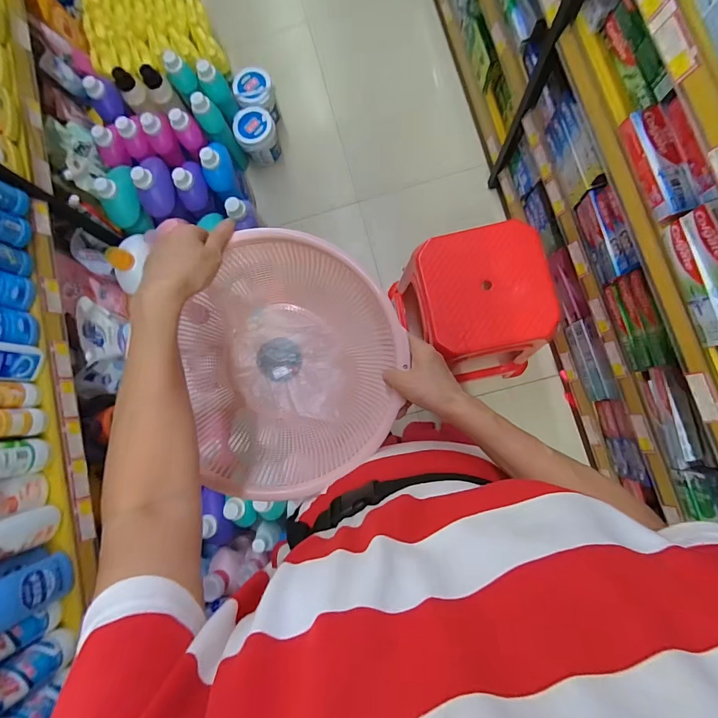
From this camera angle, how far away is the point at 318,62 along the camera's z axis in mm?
1520

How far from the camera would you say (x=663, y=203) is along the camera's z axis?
69.1 centimetres

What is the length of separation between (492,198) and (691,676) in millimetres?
1442

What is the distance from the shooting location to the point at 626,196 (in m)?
0.76

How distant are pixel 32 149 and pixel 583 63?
1369 millimetres

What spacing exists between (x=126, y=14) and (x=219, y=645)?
2016 mm

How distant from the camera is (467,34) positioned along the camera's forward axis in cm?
128.5

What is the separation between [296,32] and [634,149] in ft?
5.18

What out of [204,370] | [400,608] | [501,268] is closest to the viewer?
[400,608]

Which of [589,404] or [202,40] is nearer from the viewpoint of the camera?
[589,404]

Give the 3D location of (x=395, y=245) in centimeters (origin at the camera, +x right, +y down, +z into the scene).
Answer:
(12.5, -39.0, 132.7)

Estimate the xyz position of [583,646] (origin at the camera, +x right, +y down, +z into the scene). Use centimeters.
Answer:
(10.3, 13.1, 17.6)

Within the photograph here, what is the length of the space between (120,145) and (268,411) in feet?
4.30

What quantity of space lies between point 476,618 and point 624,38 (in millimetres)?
1017

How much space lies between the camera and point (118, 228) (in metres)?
1.35

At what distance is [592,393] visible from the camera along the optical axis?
1.12m

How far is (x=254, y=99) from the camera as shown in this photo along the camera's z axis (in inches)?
54.81

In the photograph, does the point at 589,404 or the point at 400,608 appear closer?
the point at 400,608

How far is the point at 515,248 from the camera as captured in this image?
89.0 cm

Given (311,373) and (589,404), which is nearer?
(311,373)

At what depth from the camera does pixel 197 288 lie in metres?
0.39

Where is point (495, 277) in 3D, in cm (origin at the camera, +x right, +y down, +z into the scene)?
(30.8, -18.4, 87.2)

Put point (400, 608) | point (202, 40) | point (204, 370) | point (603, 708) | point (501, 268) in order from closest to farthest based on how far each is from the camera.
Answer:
1. point (603, 708)
2. point (400, 608)
3. point (204, 370)
4. point (501, 268)
5. point (202, 40)
